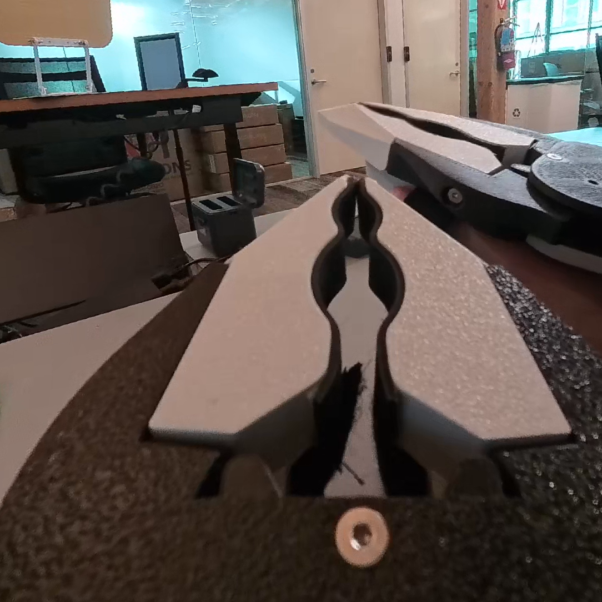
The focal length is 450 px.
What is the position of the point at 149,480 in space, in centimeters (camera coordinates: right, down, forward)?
(-1.9, 2.2, 6.6)

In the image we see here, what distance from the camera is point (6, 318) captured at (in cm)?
45.0

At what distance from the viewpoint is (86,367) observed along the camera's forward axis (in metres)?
0.318

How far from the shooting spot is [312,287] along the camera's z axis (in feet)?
0.301

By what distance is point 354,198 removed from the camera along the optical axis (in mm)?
121

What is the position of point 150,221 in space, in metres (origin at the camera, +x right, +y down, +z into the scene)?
(-0.155, -0.093, 0.494)

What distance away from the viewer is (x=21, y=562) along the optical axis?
6.1cm

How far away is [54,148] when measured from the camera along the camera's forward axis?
6.989ft

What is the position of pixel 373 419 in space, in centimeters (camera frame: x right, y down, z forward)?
(3.9, 5.5, 23.3)

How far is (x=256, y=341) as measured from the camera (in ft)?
0.269

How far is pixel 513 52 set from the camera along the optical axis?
3079 millimetres

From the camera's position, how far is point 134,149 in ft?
8.941
